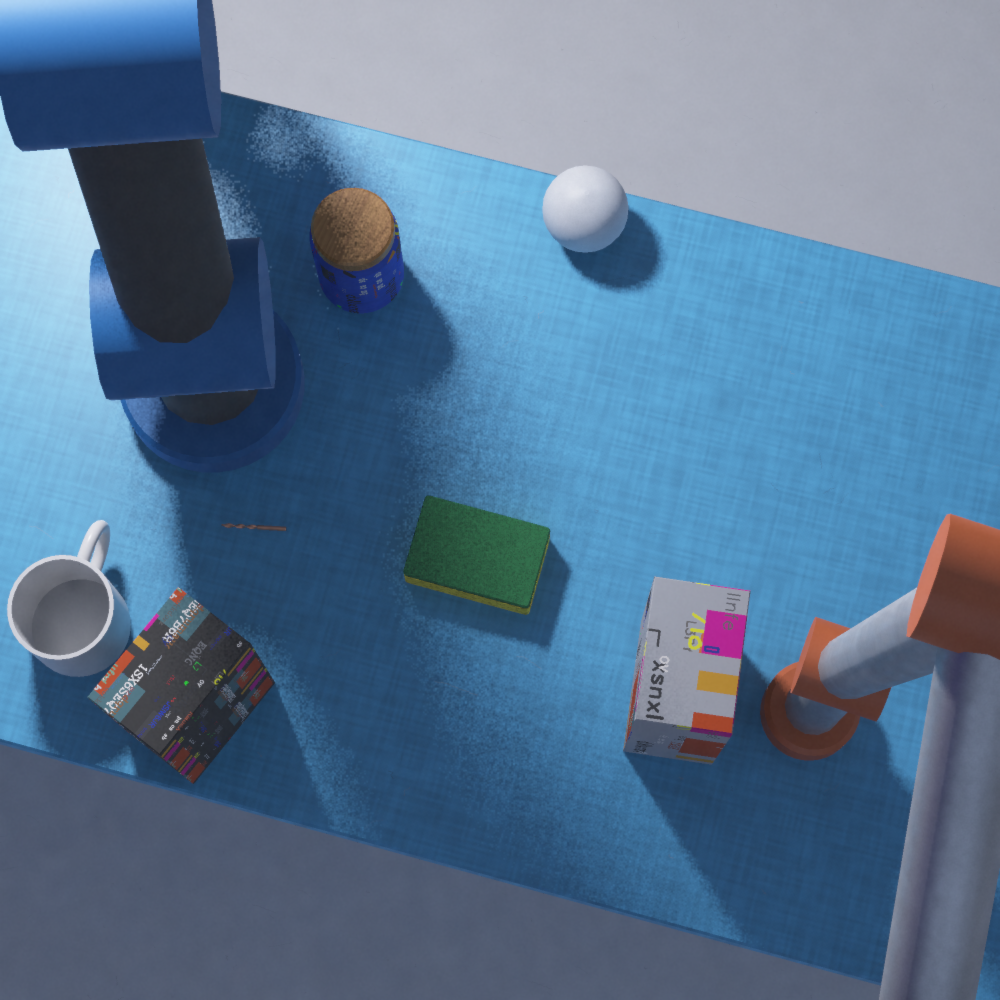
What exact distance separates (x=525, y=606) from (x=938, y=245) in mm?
995

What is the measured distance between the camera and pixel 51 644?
1683 mm

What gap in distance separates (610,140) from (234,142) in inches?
31.27

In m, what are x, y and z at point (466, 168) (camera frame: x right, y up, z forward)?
(-0.027, 0.264, 1.778)

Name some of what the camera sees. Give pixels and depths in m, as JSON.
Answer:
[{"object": "ball", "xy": [585, 208], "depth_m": 1.701}]

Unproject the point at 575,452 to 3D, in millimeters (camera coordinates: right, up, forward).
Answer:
(58, 37, 1721)

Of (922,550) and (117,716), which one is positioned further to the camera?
(922,550)

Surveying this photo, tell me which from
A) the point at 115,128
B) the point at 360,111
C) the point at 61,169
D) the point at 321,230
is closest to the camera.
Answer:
the point at 115,128

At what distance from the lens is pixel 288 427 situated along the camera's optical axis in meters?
1.713

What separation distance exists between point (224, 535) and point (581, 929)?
0.769m

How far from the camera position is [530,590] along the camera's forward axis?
5.457ft

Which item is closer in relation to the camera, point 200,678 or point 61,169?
point 200,678

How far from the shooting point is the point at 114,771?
1.664 meters

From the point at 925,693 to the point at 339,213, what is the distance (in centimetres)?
56.5

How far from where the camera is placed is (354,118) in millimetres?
2503

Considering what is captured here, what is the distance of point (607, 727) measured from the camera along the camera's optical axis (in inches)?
65.73

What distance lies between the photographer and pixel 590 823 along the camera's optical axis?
1.652 meters

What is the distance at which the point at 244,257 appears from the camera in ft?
5.053
